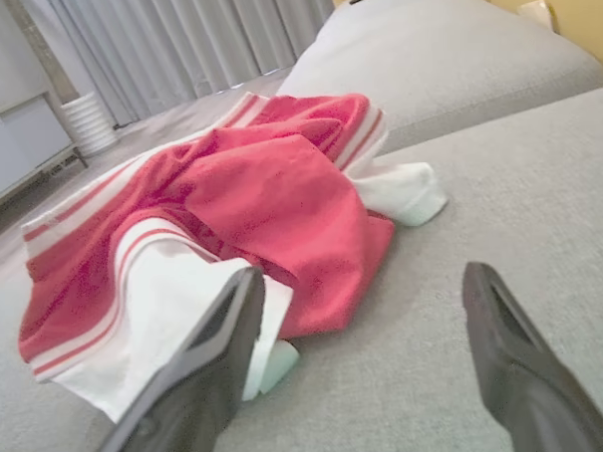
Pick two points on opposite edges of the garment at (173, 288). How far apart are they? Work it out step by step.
Real span ≈ 22.1 cm
Endpoints: (37, 376), (373, 160)
Span in the image = sqrt((373 - 37)^2 + (376 - 160)^2) = 399 px
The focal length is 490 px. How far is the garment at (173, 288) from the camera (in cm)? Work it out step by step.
Depth = focal length * real span / span in the image = 490 * 22.1 / 399 = 27.1 cm
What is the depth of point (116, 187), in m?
0.26
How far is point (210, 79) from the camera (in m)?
3.90
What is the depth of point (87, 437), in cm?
25.5
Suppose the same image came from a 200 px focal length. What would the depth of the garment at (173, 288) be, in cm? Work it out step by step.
Depth = focal length * real span / span in the image = 200 * 22.1 / 399 = 11.1 cm
